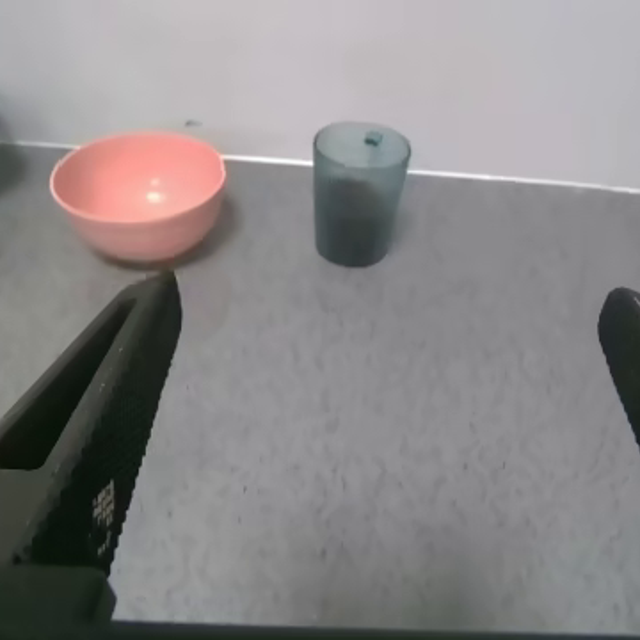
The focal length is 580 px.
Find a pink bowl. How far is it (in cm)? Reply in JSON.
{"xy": [137, 184], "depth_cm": 56.4}
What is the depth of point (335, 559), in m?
0.348
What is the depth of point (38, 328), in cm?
46.6
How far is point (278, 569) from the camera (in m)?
0.342
